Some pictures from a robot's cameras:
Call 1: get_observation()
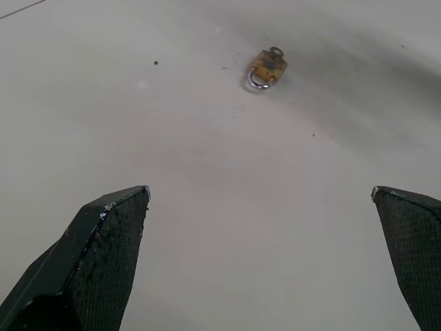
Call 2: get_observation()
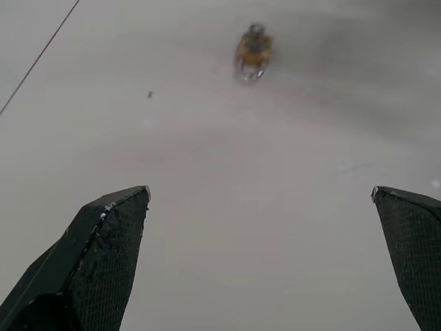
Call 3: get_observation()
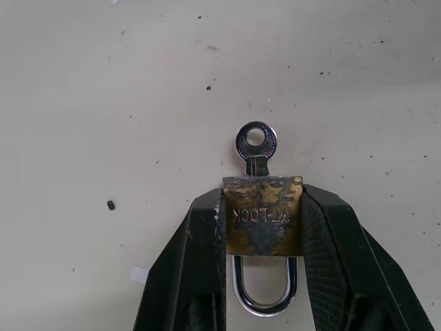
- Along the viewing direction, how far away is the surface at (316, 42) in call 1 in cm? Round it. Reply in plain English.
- Close to 27 cm.
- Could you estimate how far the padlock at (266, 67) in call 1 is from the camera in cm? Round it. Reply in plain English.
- Roughly 23 cm from the viewpoint.
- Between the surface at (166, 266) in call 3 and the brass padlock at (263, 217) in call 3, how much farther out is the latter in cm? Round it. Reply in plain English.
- That's about 3 cm.
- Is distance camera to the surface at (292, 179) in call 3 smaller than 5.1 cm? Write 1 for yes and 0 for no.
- 0
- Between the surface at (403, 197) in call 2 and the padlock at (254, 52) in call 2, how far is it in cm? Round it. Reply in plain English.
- Best guess: 17 cm.
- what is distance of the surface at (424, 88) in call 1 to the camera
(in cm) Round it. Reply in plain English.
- Roughly 28 cm.
